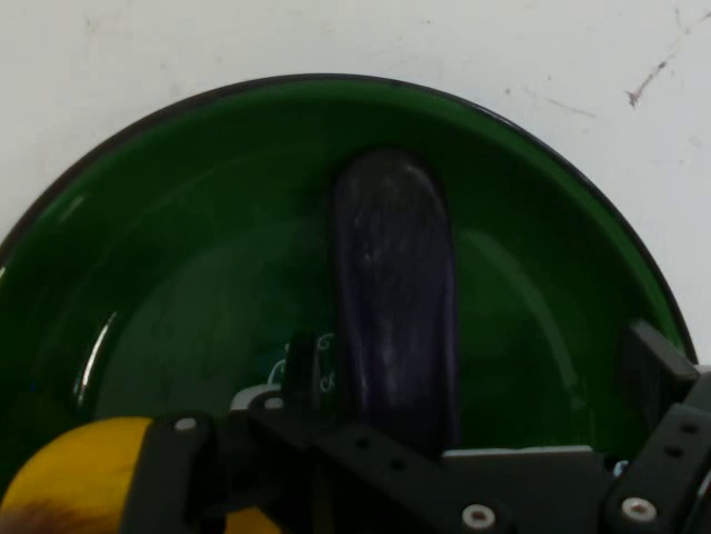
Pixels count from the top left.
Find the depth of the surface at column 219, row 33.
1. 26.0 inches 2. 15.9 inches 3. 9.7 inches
3. 9.7 inches
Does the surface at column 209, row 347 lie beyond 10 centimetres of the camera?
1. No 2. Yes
2. Yes
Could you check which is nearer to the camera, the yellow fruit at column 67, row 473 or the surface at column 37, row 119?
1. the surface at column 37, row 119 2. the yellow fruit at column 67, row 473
2. the yellow fruit at column 67, row 473
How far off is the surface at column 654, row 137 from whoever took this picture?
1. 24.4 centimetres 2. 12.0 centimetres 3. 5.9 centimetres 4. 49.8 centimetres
1. 24.4 centimetres
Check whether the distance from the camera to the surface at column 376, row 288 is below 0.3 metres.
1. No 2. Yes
2. Yes
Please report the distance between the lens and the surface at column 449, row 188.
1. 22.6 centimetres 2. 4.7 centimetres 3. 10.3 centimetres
1. 22.6 centimetres
